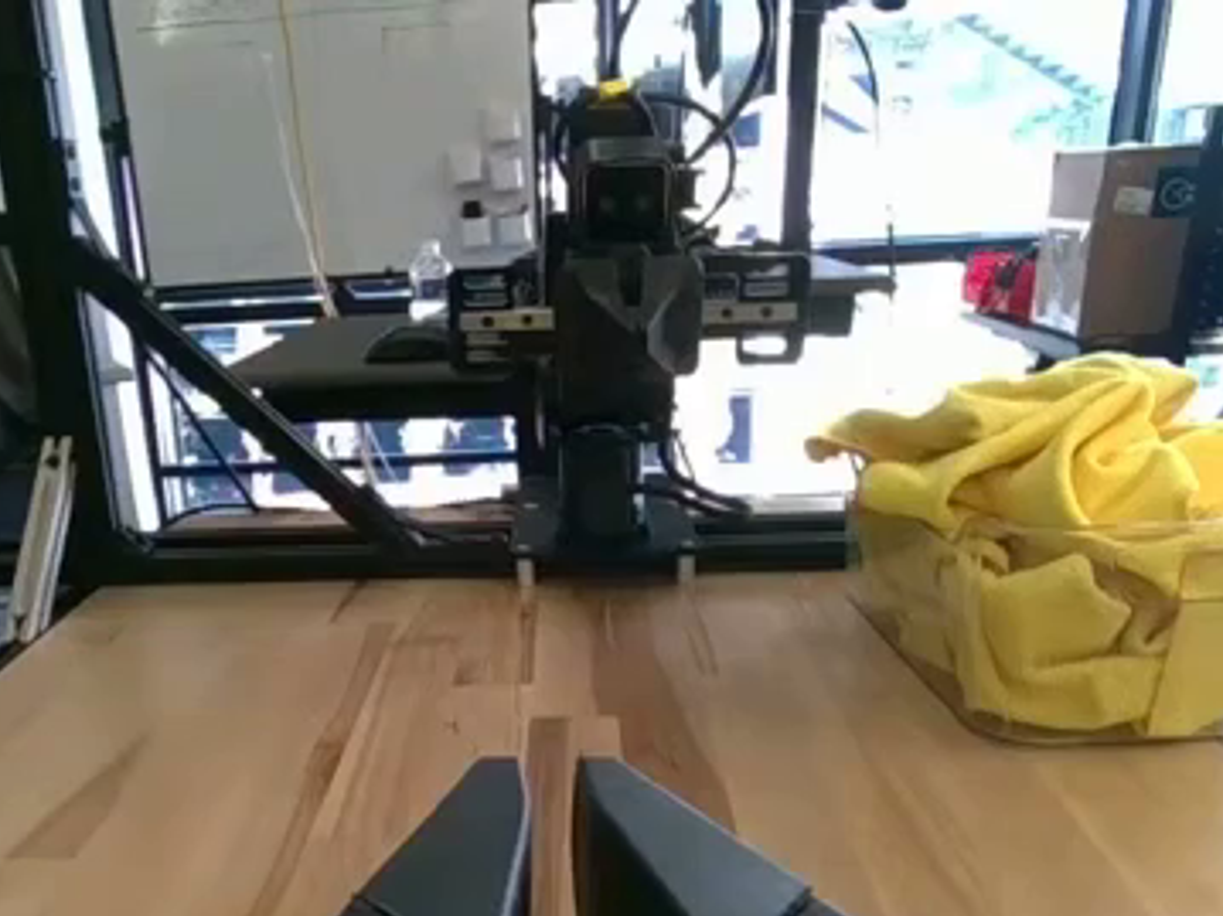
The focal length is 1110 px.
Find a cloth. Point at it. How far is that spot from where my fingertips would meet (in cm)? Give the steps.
Where the fingertips would meet: pixel (565, 803), depth ≈ 10.9 cm
Cloth: pixel (1105, 549), depth ≈ 47.1 cm
Ahead = object depth - fingertip depth = 47.1 - 10.9 = 36.2 cm
Right of the fingertips ≈ 26.7 cm
Down from the fingertips ≈ -4.7 cm
Distance = √(ahead² + right² + down²) = √(36.2² + 26.7² + (-4.7)²) = 45.2 cm
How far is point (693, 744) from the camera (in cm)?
52.3
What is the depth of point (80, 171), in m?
0.716
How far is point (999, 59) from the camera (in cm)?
328.4
